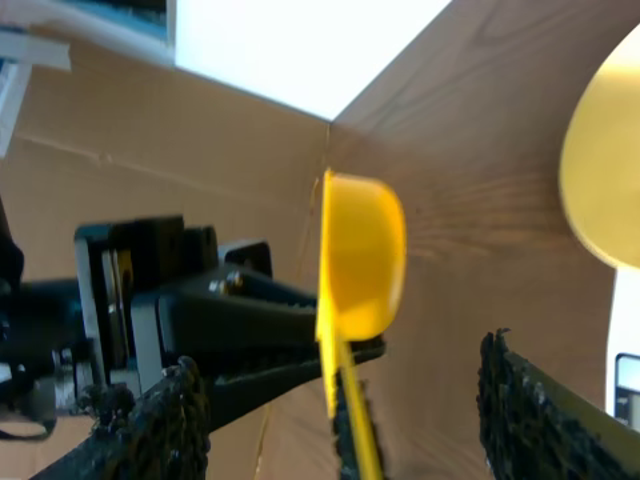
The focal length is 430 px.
Prompt: Does the end effector need a leftward or rightward shift to align with the bright yellow scoop at [362, 262]?
Response: right

Prompt: vertical offset, wrist-cam image, gripper line to the bright yellow scoop at [362, 262]
Give it in centimeters.
Response: 0.6 up

Prompt: Moving forward 2.8 centimetres along where it's aimed, does the hand stay short of the bright yellow scoop at [362, 262]?
Response: yes

